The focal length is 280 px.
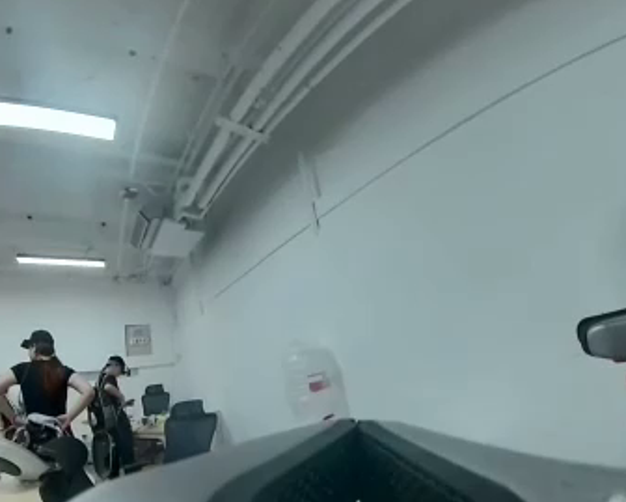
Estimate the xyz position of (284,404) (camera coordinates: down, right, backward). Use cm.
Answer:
(118.8, -25.0, -201.9)

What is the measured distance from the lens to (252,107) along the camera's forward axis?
1752 mm

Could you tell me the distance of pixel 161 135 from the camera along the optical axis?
2725 millimetres

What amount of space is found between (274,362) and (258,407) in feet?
1.910

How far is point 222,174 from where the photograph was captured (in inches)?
88.62

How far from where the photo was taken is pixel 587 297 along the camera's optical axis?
69.0cm

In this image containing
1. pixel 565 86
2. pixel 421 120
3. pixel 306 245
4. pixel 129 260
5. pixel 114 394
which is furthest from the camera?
pixel 129 260

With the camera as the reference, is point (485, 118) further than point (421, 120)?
No

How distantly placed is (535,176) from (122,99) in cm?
306.8

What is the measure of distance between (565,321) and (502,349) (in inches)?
10.56

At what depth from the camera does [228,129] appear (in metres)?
1.769

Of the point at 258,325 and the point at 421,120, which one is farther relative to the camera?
the point at 258,325

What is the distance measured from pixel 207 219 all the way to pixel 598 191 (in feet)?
12.821

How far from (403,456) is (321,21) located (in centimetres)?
166.3

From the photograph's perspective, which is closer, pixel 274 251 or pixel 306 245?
pixel 306 245

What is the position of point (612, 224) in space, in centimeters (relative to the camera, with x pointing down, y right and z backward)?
(-12.0, 100.1, -64.8)

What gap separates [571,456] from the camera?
607 mm

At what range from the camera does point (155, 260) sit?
14.624ft

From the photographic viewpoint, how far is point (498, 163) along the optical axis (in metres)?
1.003

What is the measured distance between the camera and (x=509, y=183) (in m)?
0.961

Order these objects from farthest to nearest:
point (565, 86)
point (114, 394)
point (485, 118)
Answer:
point (114, 394)
point (485, 118)
point (565, 86)

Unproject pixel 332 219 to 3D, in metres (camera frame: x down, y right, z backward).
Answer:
(-0.202, 0.122, -1.779)

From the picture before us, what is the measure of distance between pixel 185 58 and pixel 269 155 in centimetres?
110.1
